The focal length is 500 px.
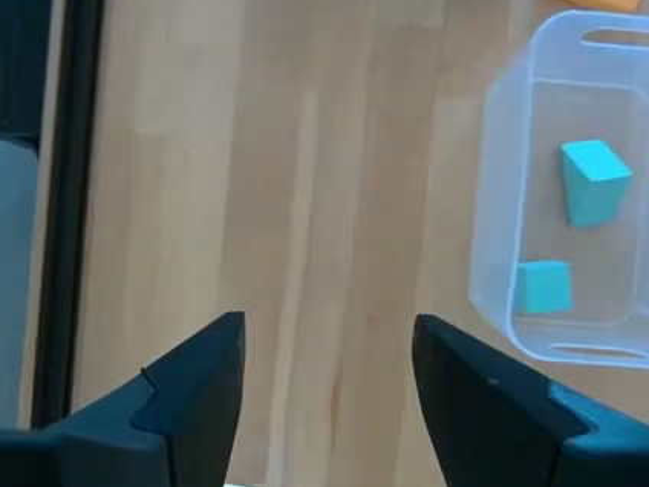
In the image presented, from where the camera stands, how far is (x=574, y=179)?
35.5 centimetres

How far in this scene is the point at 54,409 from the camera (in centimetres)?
33.0

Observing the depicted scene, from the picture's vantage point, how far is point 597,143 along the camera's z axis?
1.189ft

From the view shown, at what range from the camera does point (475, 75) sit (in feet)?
1.20

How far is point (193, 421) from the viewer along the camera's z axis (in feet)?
0.21

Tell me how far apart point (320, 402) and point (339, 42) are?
0.850ft

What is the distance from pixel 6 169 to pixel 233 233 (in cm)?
105.2

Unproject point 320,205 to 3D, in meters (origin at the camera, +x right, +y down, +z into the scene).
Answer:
(-0.004, -0.027, 0.357)

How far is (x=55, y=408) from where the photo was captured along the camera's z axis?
0.33 m

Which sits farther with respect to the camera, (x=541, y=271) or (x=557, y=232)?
(x=557, y=232)

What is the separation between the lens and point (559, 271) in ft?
1.10

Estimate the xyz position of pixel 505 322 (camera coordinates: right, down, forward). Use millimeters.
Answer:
(102, 45, 289)

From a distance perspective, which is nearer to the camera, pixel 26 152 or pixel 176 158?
pixel 176 158

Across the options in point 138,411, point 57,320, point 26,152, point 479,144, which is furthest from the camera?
point 26,152

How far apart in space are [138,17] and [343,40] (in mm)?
149

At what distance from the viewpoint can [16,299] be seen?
1119 millimetres

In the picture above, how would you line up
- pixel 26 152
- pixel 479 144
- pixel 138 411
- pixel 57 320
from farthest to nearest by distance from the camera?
pixel 26 152, pixel 479 144, pixel 57 320, pixel 138 411

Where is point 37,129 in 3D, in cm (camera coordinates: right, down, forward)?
(-42.3, -16.8, 69.8)

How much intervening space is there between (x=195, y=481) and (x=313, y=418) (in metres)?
0.30

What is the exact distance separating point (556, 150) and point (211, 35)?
0.26 meters

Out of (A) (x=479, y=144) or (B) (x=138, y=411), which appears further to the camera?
(A) (x=479, y=144)

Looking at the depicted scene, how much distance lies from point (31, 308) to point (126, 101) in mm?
162

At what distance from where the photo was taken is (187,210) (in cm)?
35.0
